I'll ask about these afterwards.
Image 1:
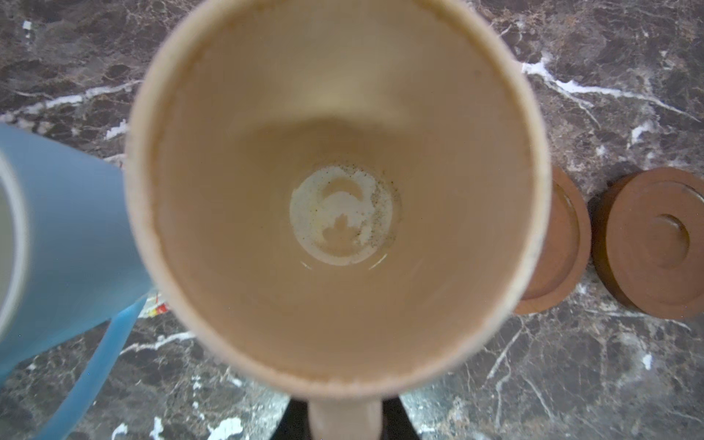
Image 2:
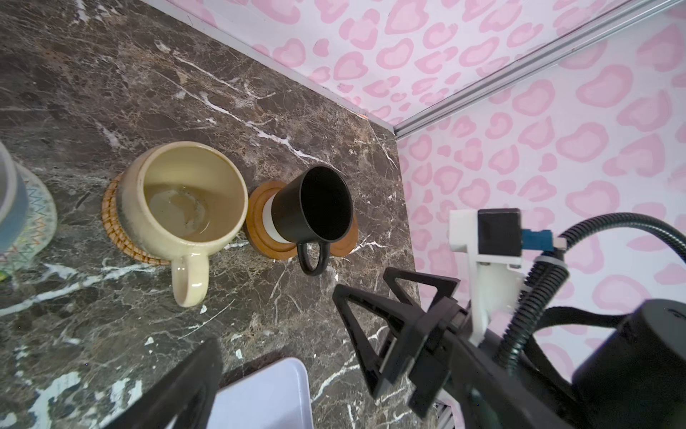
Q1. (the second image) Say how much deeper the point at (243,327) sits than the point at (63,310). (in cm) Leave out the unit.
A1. 10.0

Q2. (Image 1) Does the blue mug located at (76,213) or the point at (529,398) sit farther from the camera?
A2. point at (529,398)

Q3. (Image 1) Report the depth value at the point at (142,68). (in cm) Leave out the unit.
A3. 17.9

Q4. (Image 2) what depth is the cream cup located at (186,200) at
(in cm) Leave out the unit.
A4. 27.0

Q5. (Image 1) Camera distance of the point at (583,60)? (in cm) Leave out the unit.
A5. 20.4

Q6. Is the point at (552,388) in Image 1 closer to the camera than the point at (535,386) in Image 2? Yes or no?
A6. no

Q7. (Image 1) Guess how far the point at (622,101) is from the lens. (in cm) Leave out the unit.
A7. 20.4

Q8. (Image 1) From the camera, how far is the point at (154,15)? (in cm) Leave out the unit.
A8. 18.2

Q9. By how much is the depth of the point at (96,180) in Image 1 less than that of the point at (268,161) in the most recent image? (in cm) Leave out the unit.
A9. 27.8

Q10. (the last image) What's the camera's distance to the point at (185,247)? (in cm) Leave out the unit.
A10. 19.5

